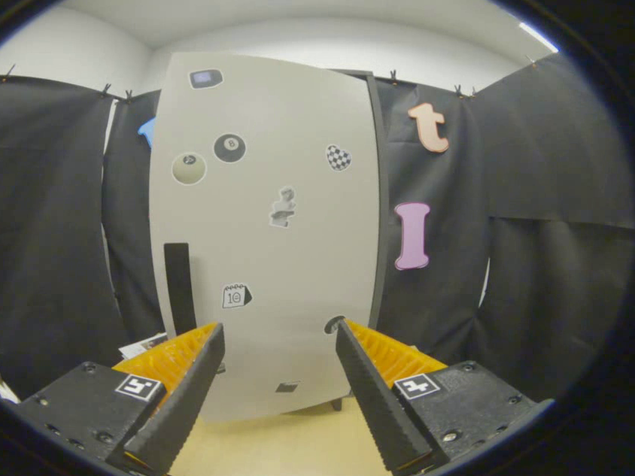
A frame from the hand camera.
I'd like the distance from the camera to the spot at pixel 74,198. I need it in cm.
65.3 cm

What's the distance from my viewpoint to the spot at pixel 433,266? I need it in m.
1.077 m

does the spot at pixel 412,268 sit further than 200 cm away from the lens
Nope

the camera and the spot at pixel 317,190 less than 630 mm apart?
Yep

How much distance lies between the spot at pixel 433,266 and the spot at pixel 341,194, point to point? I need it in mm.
896 mm

